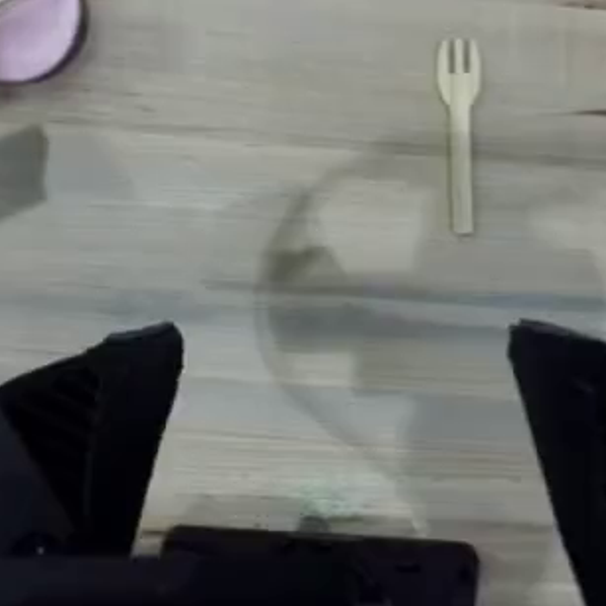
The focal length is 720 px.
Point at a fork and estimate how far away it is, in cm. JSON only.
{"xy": [460, 129], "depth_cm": 42.5}
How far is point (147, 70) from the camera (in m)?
0.420
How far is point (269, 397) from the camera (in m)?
0.450
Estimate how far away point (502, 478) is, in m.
0.461
